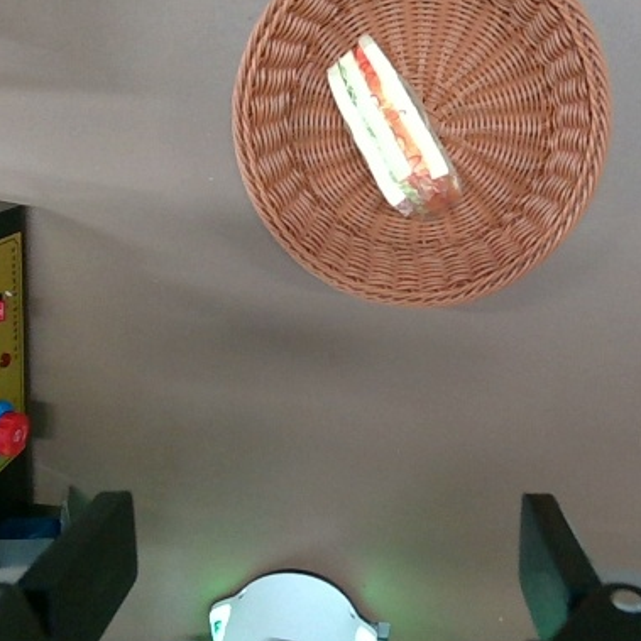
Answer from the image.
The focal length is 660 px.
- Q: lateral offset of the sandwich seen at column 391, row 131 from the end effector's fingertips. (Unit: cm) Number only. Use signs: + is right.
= +2.1
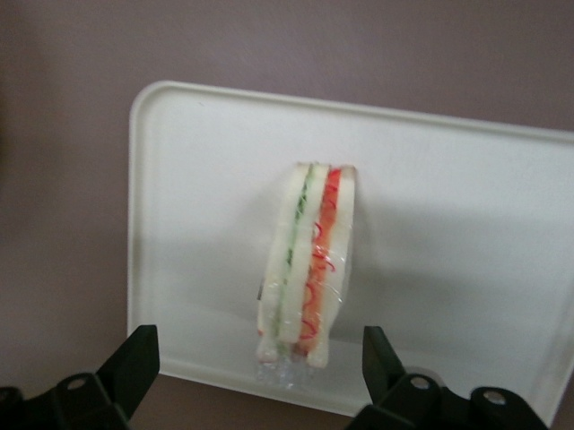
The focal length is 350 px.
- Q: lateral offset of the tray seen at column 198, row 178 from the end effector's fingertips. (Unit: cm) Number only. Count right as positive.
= -6.3
